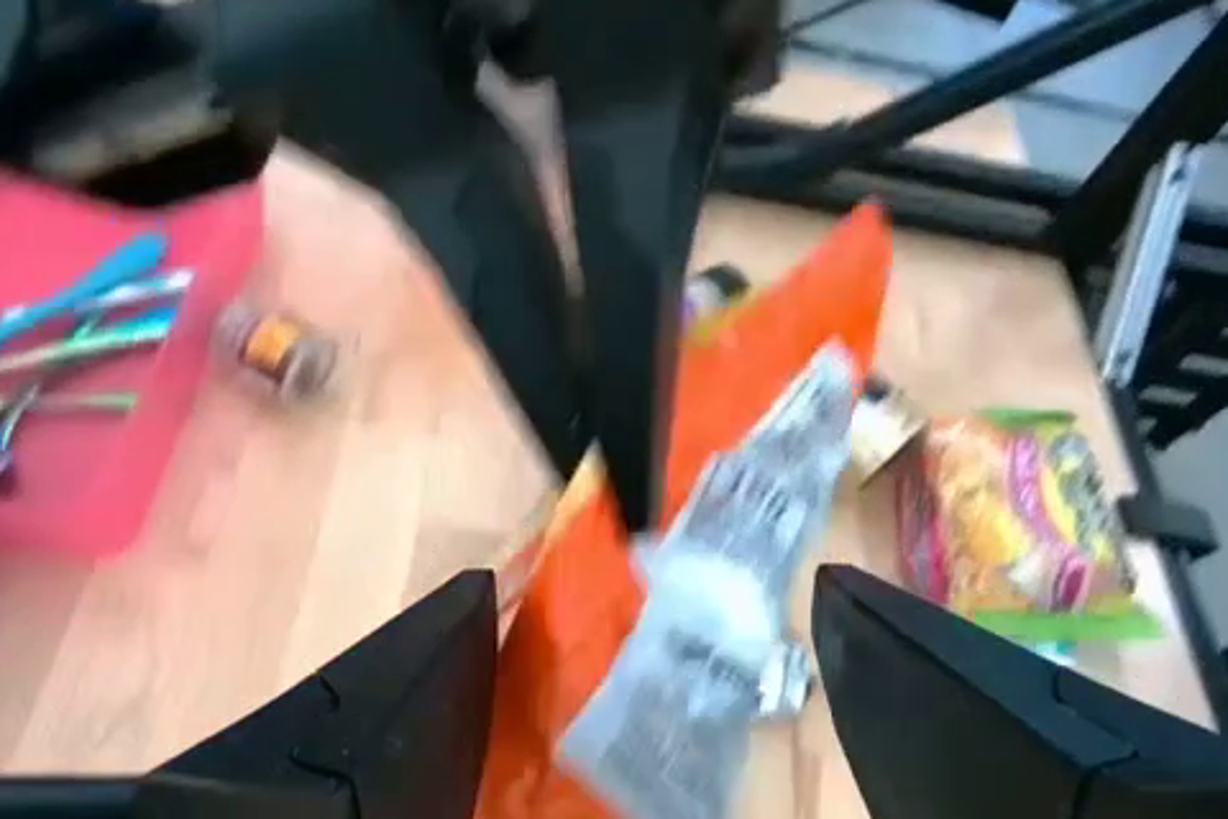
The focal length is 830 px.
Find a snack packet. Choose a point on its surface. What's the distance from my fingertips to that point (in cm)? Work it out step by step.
Where the fingertips would meet: pixel (649, 594), depth ~ 11.0 cm
Snack packet: pixel (1006, 520), depth ~ 42.1 cm
Ahead = object depth - fingertip depth = 42.1 - 11.0 = 31.1 cm
Right of the fingertips ~ 21.2 cm
Down from the fingertips ~ 1.8 cm
Total distance = sqrt(ahead**2 + right**2 + down**2) = sqrt(31.1**2 + 21.2**2 + 1.8**2) = 37.7 cm
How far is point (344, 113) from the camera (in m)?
0.109
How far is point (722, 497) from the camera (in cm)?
13.0
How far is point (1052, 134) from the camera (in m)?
2.170
